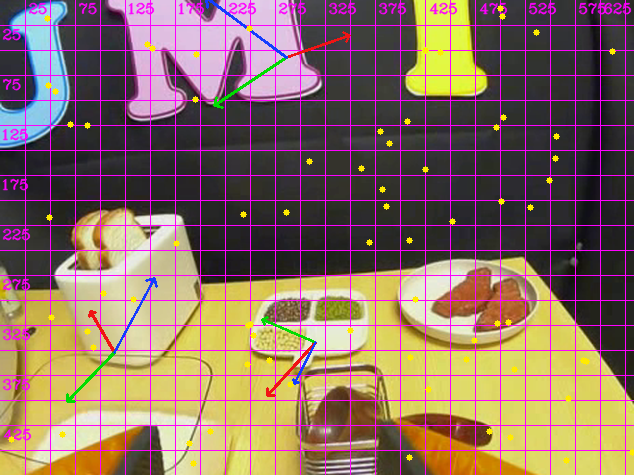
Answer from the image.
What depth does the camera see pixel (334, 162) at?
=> Around 0.784 meters
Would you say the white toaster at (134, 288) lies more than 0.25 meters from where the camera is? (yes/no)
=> Yes
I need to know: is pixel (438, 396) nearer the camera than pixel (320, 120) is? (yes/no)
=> Yes
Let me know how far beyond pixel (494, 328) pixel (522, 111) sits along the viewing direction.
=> Around 0.232 meters
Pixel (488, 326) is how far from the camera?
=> Around 0.534 meters
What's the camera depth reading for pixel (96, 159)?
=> Around 0.755 meters
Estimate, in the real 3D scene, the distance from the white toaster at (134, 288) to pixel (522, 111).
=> Around 0.767 meters
